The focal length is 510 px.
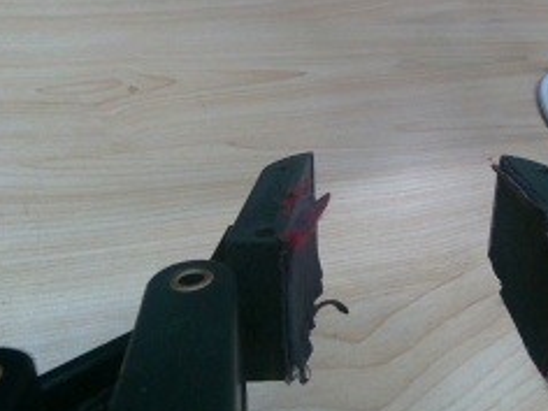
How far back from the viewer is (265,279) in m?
0.08

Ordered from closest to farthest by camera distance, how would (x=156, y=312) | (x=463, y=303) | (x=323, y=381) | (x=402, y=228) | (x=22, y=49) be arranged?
(x=156, y=312) < (x=323, y=381) < (x=463, y=303) < (x=402, y=228) < (x=22, y=49)

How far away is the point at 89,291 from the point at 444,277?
5.34 inches

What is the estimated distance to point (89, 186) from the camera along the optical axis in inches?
8.63

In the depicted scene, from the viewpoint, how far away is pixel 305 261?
85 mm

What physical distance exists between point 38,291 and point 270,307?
0.14 metres

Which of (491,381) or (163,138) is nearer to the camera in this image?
(491,381)

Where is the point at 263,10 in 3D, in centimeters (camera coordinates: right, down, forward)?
(-0.6, -12.7, 32.9)

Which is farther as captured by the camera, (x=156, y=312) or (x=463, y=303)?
(x=463, y=303)

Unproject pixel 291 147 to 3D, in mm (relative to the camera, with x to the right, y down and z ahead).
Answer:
(9, -28, 248)

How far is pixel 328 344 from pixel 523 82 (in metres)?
0.24

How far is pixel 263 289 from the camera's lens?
77 millimetres

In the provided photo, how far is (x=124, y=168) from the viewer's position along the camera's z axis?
22.7 cm

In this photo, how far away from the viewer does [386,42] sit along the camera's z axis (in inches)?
12.74

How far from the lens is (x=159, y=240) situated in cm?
20.5

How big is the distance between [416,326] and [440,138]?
0.12 meters

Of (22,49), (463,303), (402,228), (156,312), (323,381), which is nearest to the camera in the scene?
(156,312)

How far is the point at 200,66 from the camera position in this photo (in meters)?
0.28

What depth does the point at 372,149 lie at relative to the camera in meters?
0.25

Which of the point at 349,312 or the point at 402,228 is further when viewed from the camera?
the point at 402,228

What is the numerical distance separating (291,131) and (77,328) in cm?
13.0

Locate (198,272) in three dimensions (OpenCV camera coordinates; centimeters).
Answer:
(-1.0, 0.9, 7.5)

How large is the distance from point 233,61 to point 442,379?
0.20 m
